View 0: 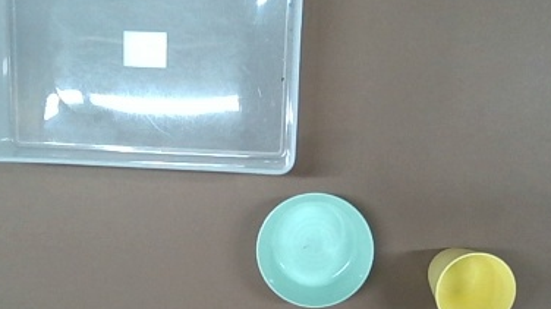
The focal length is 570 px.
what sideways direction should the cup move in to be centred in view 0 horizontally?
left
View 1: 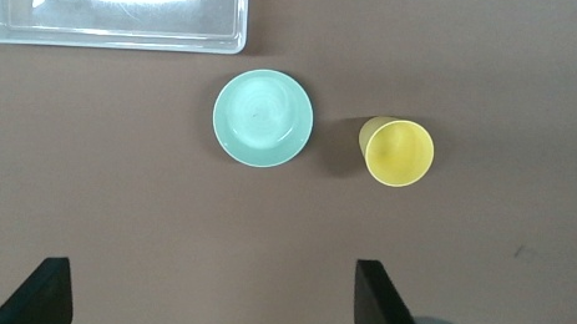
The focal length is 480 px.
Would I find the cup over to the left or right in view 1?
right
